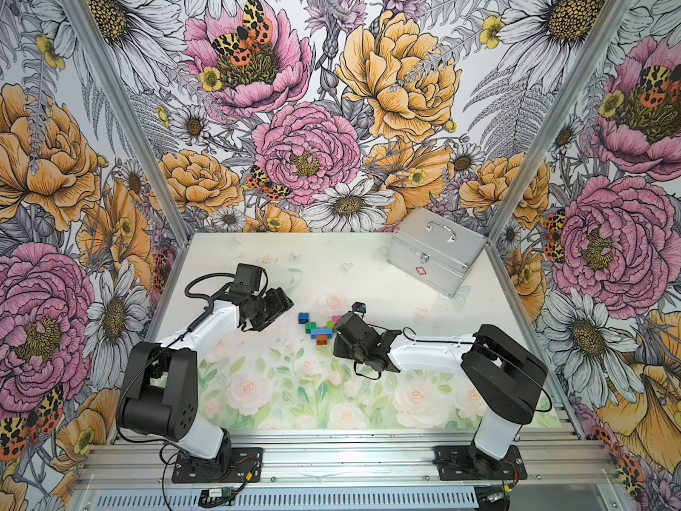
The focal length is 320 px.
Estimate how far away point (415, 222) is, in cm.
106.0
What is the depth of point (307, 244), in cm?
122.7
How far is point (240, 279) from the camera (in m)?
0.736
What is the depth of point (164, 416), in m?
0.449
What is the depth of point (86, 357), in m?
0.766
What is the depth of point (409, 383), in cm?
88.9
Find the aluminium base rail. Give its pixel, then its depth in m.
(98, 455), 0.797 m
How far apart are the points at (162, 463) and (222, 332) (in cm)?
39.9
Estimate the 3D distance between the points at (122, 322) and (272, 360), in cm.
42.9
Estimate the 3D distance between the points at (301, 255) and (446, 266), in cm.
49.6
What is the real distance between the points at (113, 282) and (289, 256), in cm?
54.4
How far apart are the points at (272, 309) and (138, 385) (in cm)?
40.6
